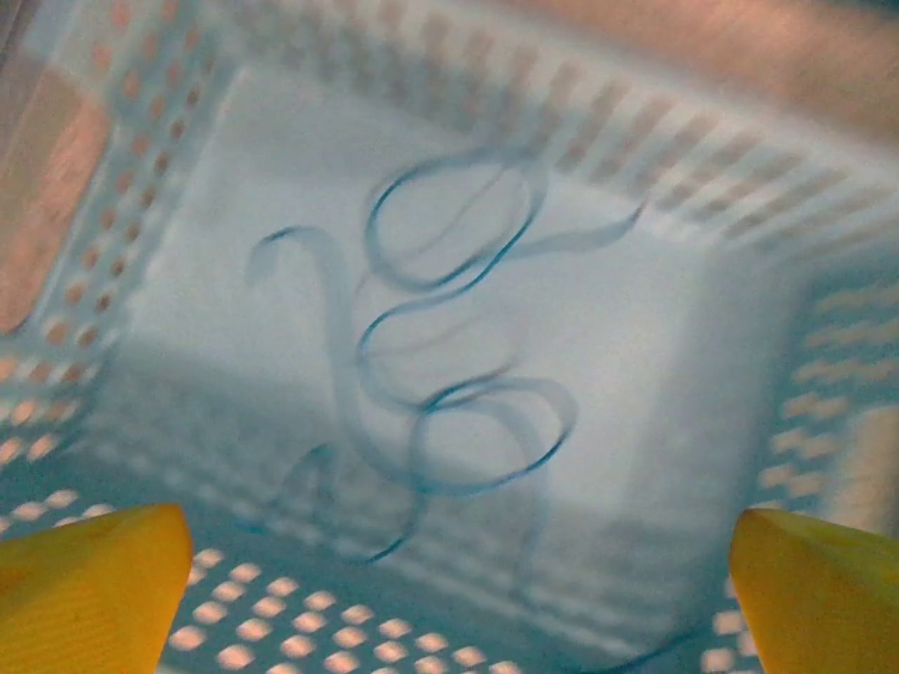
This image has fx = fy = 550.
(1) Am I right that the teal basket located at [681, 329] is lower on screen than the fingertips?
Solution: No.
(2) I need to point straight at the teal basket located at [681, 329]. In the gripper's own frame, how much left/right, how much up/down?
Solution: Right 96 millimetres, then down 31 millimetres.
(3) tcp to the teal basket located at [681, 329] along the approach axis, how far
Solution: 145 millimetres.
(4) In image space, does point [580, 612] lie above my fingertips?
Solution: No.
